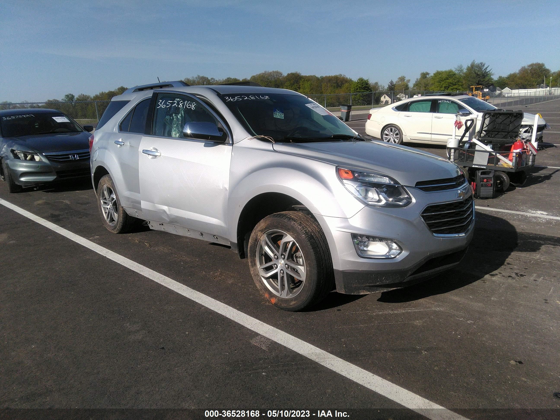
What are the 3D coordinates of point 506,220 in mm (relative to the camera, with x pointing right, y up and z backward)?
(3183, -147, -6301)

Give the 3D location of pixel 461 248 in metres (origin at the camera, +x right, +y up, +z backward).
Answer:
(1.49, -0.32, -3.67)

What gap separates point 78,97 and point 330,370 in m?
41.0

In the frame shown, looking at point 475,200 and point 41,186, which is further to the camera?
point 41,186

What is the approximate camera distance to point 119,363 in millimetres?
3051

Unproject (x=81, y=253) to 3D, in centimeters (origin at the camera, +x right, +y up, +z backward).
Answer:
(-239, -52, -539)

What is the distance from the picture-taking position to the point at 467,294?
3977 millimetres

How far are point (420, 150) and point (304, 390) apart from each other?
268 centimetres

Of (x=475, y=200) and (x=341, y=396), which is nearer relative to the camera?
(x=341, y=396)

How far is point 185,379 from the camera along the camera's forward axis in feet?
9.38

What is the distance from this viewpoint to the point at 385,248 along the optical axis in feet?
10.7

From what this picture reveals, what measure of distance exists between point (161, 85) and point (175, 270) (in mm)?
4198

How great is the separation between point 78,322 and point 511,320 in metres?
3.46

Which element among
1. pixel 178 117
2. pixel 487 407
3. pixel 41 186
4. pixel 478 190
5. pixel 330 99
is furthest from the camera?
pixel 330 99

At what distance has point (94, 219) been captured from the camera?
6996mm

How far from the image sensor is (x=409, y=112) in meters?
13.8

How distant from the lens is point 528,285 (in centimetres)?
415

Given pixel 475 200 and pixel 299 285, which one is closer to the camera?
pixel 299 285

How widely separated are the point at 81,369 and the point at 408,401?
2.10 meters

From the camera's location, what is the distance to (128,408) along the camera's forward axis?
2600 millimetres

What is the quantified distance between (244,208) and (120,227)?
103 inches

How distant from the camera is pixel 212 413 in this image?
254 centimetres

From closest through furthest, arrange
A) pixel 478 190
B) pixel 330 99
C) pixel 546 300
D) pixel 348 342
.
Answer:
pixel 348 342, pixel 546 300, pixel 478 190, pixel 330 99
